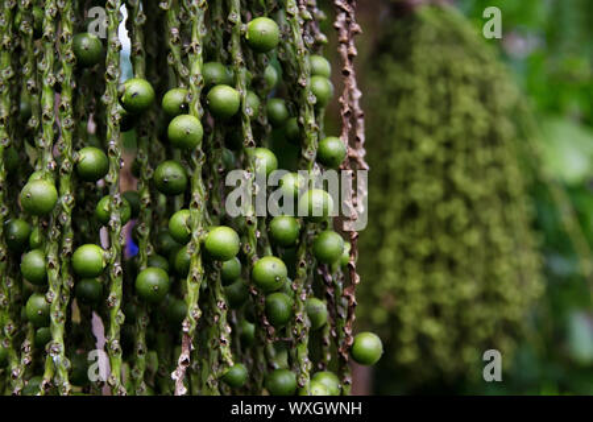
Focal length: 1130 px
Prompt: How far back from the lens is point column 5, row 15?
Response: 1.06 meters.

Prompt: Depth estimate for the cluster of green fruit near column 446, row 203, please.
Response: 1.83 meters.

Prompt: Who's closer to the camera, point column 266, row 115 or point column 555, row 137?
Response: Point column 266, row 115.

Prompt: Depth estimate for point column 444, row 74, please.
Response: 1.88 meters.

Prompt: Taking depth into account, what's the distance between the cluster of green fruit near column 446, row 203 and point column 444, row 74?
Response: 0.22 meters.

